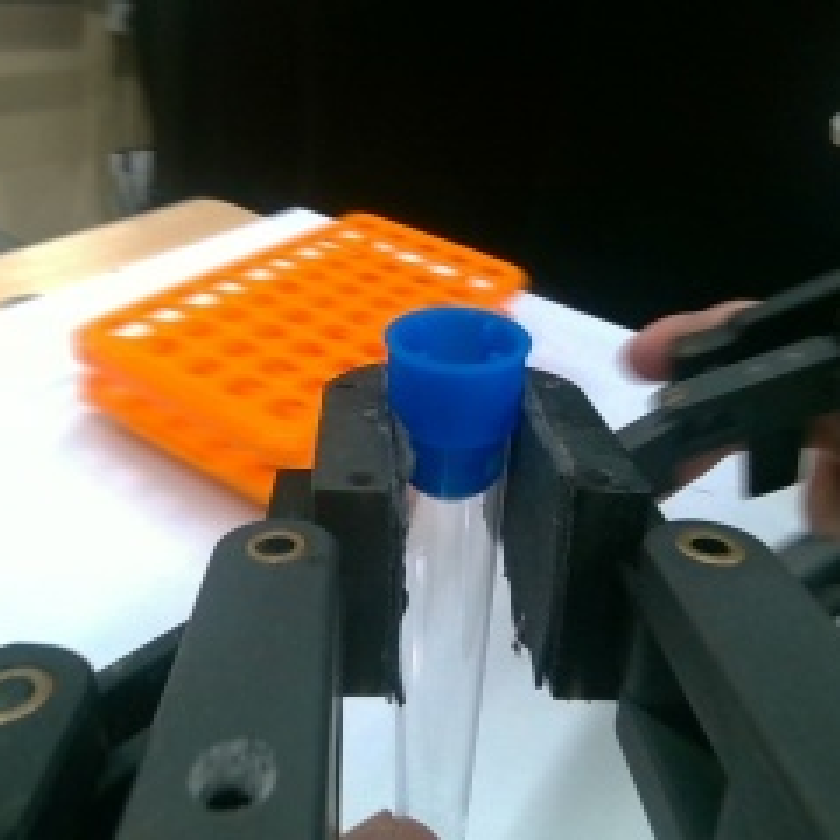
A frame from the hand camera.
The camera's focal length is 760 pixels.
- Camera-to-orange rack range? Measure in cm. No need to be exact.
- about 33 cm
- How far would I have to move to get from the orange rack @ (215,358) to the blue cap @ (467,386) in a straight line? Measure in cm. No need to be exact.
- about 25 cm
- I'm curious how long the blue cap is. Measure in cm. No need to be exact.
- about 3 cm
